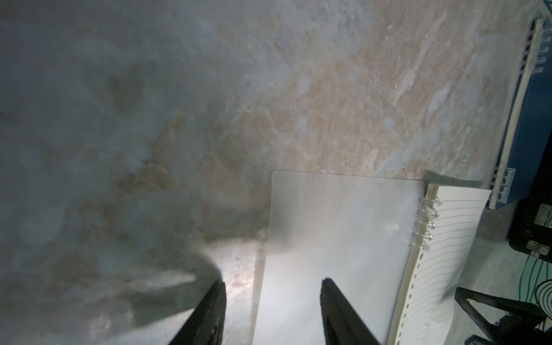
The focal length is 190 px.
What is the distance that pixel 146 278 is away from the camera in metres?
0.085

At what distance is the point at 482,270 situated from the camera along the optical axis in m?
0.298

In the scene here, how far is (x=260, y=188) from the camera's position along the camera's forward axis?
0.099m

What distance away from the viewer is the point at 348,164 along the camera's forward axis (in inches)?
4.79

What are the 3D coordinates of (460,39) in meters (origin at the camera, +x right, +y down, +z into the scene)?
(0.144, -0.097, 0.148)

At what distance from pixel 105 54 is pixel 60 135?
0.029 metres

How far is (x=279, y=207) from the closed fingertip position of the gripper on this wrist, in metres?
0.036

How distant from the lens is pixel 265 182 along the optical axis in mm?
100

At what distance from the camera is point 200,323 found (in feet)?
0.219

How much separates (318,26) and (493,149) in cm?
26.2

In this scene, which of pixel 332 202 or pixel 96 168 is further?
pixel 332 202

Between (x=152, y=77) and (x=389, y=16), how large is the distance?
131 mm

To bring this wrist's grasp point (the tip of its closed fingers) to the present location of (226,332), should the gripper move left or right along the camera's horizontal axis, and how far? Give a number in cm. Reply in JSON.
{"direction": "left", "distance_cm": 2.6}

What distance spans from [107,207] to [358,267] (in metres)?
0.159

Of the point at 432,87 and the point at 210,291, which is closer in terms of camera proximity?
the point at 210,291

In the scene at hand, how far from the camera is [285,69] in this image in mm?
91

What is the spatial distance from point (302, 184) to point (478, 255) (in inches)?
13.14

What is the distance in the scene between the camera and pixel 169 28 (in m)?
0.070

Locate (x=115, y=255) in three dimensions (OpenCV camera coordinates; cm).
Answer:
(-6.3, 3.0, 7.7)

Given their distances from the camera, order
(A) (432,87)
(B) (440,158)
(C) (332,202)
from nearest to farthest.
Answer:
(C) (332,202), (A) (432,87), (B) (440,158)

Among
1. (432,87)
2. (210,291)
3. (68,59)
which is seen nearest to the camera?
(68,59)

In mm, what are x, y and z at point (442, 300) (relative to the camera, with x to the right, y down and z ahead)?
(210, 145, 239)

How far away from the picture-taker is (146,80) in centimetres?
7.0

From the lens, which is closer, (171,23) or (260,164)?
(171,23)

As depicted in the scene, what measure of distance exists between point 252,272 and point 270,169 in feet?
0.182

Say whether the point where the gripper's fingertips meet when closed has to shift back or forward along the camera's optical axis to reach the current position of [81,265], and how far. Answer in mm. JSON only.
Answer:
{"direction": "back", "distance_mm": 22}

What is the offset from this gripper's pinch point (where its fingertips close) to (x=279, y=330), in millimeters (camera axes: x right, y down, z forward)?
(4, 45, 31)
